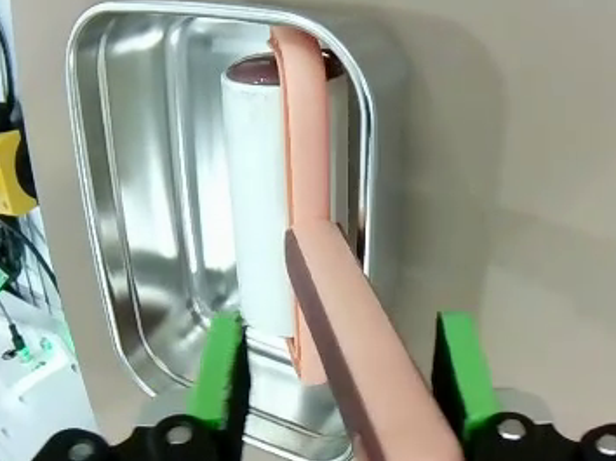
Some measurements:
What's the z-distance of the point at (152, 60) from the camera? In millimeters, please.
258

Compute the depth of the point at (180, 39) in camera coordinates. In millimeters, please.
257

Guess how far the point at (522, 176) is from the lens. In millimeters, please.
216

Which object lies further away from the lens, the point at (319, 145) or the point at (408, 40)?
point at (408, 40)

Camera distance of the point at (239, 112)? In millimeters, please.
202

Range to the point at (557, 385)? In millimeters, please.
246

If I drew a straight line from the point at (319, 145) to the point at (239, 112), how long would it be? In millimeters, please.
34

